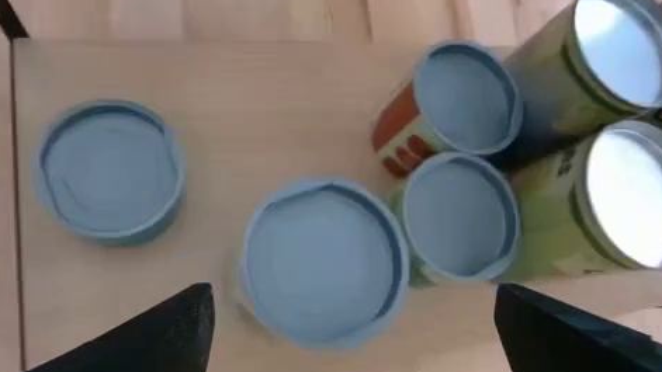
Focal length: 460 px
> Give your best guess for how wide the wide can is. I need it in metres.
0.062 m
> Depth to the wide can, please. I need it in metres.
0.169 m
